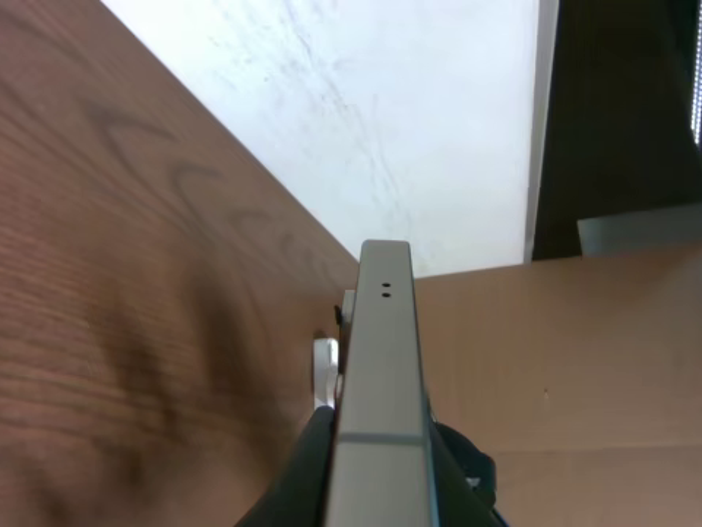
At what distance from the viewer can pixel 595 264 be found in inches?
40.13

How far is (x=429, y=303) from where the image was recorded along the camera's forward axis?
1.138 meters

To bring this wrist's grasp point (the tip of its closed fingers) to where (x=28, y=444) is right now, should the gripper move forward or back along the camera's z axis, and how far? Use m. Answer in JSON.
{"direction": "forward", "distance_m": 0.198}

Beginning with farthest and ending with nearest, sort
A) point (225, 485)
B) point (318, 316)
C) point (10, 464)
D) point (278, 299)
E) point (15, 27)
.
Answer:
1. point (318, 316)
2. point (278, 299)
3. point (225, 485)
4. point (15, 27)
5. point (10, 464)

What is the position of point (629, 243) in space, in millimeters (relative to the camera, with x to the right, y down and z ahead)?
(604, -43, 998)

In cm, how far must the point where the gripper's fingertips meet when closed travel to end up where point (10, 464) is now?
28.7

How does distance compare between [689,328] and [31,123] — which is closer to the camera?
[31,123]

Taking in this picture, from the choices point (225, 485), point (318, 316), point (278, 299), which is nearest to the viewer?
point (225, 485)

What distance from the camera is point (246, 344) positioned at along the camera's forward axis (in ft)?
1.821

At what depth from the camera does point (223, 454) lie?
48.4 centimetres

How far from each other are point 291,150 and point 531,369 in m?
0.703

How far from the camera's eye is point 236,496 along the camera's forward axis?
0.497 m

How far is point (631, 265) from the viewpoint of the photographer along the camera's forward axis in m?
0.992

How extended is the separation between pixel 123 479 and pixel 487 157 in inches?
22.02

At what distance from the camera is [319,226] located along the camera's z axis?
0.854m

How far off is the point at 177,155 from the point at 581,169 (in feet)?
2.051

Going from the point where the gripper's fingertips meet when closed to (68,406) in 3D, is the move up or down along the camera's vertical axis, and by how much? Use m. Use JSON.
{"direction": "down", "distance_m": 0.061}

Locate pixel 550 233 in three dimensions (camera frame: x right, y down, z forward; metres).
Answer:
(0.413, -0.062, 0.964)

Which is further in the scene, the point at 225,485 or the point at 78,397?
the point at 225,485

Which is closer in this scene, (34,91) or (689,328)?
(34,91)

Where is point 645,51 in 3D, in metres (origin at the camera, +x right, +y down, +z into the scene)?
(0.342, -0.245, 0.531)

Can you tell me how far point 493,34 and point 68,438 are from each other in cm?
47.9

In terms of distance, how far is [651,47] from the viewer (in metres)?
0.527

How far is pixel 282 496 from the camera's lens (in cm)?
6.1

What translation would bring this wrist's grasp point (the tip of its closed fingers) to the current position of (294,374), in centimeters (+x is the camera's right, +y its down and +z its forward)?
(-8.2, 12.2, 58.0)

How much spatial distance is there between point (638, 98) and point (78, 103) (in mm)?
641

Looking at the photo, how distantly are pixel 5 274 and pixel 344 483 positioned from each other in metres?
0.312
